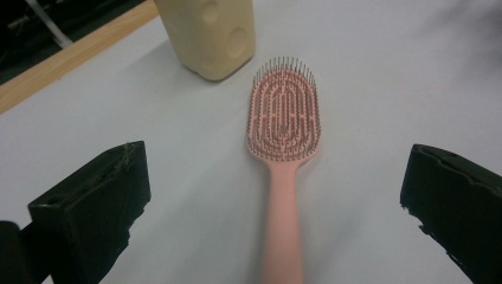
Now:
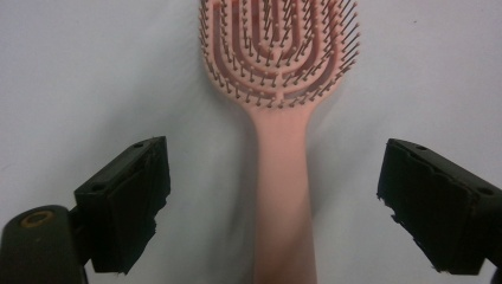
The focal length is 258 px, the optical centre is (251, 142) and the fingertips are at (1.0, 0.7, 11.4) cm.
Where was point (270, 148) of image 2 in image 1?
[276, 178]
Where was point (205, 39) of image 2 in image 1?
[248, 133]
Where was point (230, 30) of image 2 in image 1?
[260, 129]
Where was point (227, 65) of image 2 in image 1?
[258, 144]
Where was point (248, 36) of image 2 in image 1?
[268, 132]
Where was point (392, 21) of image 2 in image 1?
[345, 130]
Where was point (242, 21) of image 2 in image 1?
[266, 126]
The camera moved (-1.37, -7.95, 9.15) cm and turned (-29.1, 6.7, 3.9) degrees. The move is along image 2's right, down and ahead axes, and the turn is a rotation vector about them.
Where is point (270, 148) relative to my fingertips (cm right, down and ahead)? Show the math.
Same point in image 1: (276, 178)
Lens distortion: small
With the camera's turn undone = (276, 178) rotated by (29.1, -6.7, -3.9) degrees = (243, 41)
Shift in y = 41 − 148 = -107 px
Pixels from centre = 41 − 142 = -101 px
Depth = (focal length × move down − pixels from centre × move ahead) ÷ shift = (258 × (-7.95) − (-101) × 9.15) ÷ (-107) = (-2051.1 − (-924.15)) ÷ (-107) = -1126.95 ÷ (-107) = 10.5 cm
Right of the camera = (x − centre x) × depth ÷ focal length = (270 − 251) × 10.5 ÷ 258 = 0.8 cm
Down from the camera = (y − centre y) × depth ÷ focal length = (148 − 142) × 10.5 ÷ 258 = 0.2 cm
From the fingertips = (right, down, depth) − fingertips = (0.8, 0.2, 10.5) − (1.0, 0.7, 11.4) = (-0.2, -0.5, -0.9) cm
If I closed now, would that point be between the fingertips? yes
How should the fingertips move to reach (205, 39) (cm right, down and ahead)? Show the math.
Same point in image 1: (248, 133)
Lens distortion: small
With the camera's turn undone = (248, 133) rotated by (29.1, -6.7, -3.9) degrees = (208, -13)
Shift in y = -13 − 39 = -52 px
Pixels from centre = -13 − 142 = -155 px
Depth = (focal length × move down − pixels from centre × move ahead) ÷ shift = (258 × (-7.95) − (-155) × 9.15) ÷ (-52) = (-2051.1 − (-1418.25)) ÷ (-52) = -632.85 ÷ (-52) = 12.2 cm
Right of the camera = (x − centre x) × depth ÷ focal length = (205 − 251) × 12.2 ÷ 258 = -2.2 cm
Down from the camera = (y − centre y) × depth ÷ focal length = (39 − 142) × 12.2 ÷ 258 = -4.9 cm
From the fingertips = (right, down, depth) − fingertips = (-2.2, -4.9, 12.2) − (1.0, 0.7, 11.4) = (-3.2, -5.6, 0.8) cm
If I closed now, would that point be between the fingertips? no
